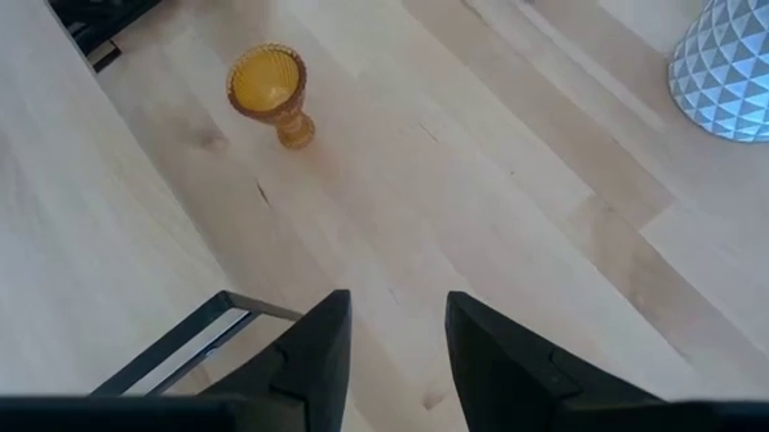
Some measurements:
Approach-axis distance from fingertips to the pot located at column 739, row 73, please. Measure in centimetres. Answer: 24.7
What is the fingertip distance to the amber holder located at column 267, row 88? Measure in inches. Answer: 12.2
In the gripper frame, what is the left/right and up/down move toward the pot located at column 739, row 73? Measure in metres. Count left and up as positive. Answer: [-0.271, 0.058]
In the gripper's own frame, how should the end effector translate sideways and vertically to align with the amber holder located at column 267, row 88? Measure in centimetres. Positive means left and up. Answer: [9.2, 4.6]
